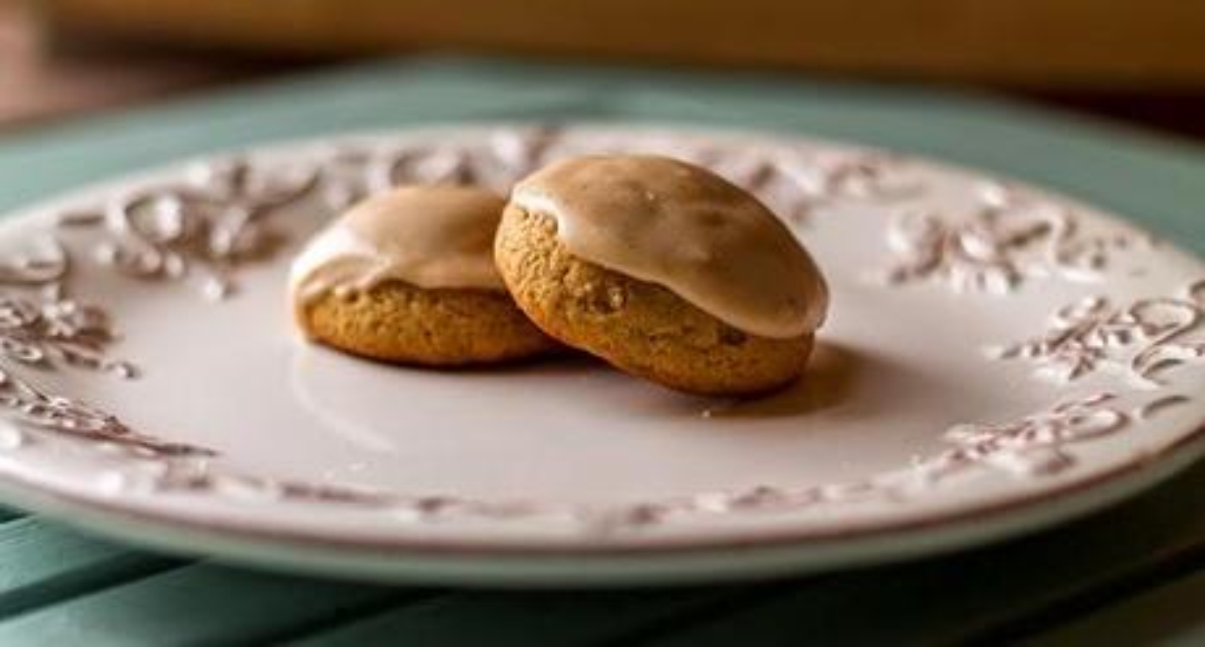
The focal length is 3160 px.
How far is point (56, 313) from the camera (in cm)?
66.1
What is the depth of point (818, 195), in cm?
74.4
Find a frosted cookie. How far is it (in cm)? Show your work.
Location: (661, 273)
Endpoints: (504, 213), (813, 331)
Span in the image = sqrt((813 - 504)^2 + (331 - 213)^2) = 331 px
Physical span: about 6.3 cm
Depth = focal length * physical span / span in the image = 3160 * 6.3 / 331 = 60.1 cm
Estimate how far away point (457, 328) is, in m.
0.633
